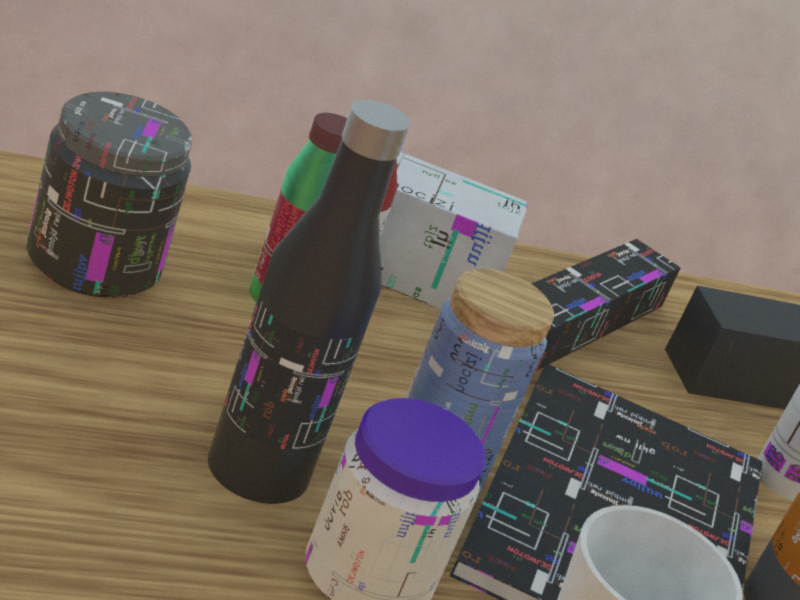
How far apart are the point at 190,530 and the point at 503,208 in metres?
0.370

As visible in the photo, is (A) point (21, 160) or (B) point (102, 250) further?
(A) point (21, 160)

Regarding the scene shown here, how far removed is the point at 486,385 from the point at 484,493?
0.112 m

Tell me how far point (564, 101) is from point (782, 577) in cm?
69.4

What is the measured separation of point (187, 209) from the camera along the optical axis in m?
1.048

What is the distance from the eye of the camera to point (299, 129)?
1400 mm

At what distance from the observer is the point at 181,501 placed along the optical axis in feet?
2.596

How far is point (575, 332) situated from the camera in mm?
1031

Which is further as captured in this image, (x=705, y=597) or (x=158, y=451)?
(x=158, y=451)

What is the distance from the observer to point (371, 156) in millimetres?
714

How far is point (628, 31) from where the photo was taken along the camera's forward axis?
1.407 meters

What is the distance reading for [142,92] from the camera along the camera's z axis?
134.7cm

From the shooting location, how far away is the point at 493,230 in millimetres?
1006

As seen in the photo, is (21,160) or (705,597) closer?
(705,597)

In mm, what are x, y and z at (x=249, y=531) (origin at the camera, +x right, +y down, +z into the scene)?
(-81, 125, 789)

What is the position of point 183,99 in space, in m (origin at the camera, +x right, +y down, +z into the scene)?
(-0.201, -0.186, 1.359)

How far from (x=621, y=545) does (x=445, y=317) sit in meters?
0.157
